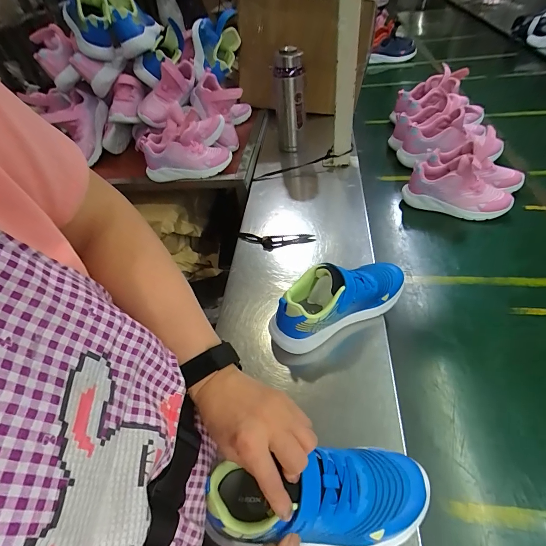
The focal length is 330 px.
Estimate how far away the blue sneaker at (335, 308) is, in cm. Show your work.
Edges: (269, 333), (398, 266)
Physical size across the view ≈ 21.8 cm
Size in the image = √((398 - 269)² + (333 - 266)²) = 145 px
Depth = focal length · physical size / size in the image = 330 · 21.8 / 145 = 49.6 cm
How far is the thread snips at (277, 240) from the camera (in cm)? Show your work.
Edges: (239, 238), (316, 239)
Physical size across the view ≈ 15.5 cm
Size in the image = √((316 - 239)² + (239 - 238)²) = 77 px
Depth = focal length · physical size / size in the image = 330 · 15.5 / 77 = 66.4 cm
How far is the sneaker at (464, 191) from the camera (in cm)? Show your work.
Edges: (410, 175), (514, 199)
Physical size across the view ≈ 22.3 cm
Size in the image = √((514 - 410)² + (199 - 175)²) = 107 px
Depth = focal length · physical size / size in the image = 330 · 22.3 / 107 = 68.8 cm
